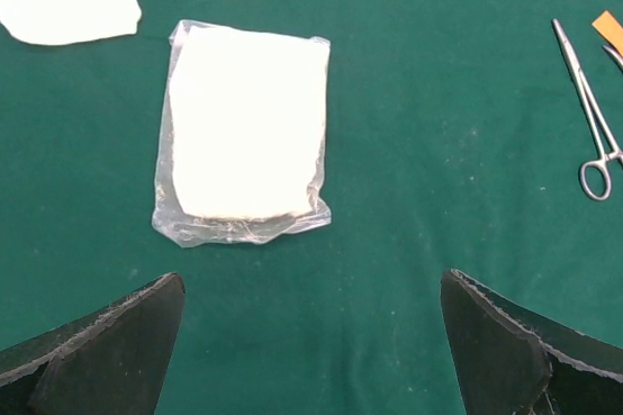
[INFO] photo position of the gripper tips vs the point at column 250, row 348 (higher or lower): higher
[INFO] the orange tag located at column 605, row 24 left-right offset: right by 224 mm
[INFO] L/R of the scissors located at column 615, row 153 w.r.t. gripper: right
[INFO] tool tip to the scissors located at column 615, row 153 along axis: 159 mm
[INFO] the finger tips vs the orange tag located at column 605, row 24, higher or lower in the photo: lower
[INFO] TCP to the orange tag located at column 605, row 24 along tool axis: 256 mm
